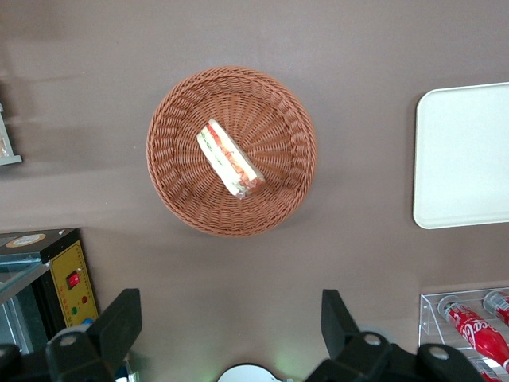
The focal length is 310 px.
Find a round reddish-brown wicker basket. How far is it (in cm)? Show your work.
Location: (171, 183)
Edges: (146, 151), (316, 151)
Size in pixels = 316 − 146 = 170 px
Actual size ≈ 29.0 cm
Depth = focal length × actual size / size in pixels = 310 × 29.0 / 170 = 52.9 cm
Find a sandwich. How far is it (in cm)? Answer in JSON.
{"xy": [229, 159], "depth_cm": 48.9}
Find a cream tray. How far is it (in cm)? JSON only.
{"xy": [465, 155], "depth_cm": 58.2}
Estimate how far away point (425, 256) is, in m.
0.638
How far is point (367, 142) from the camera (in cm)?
57.8
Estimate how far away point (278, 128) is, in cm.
56.0
